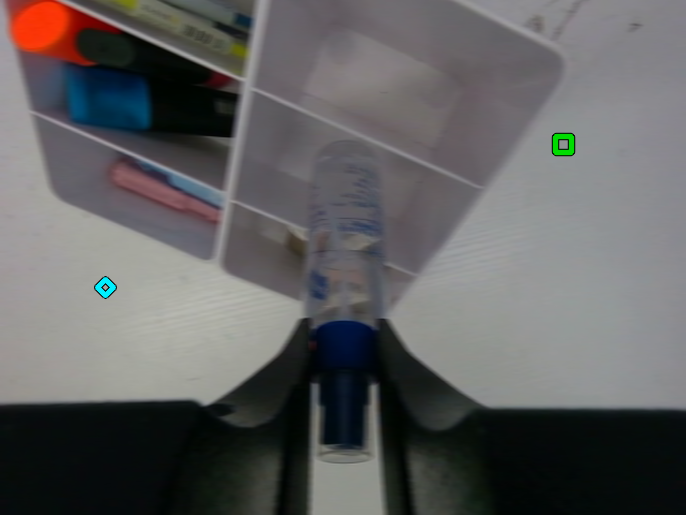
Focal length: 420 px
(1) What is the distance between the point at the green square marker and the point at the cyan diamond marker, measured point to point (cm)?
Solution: Approx. 33.6 cm
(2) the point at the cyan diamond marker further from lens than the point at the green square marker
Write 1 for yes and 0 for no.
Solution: 1
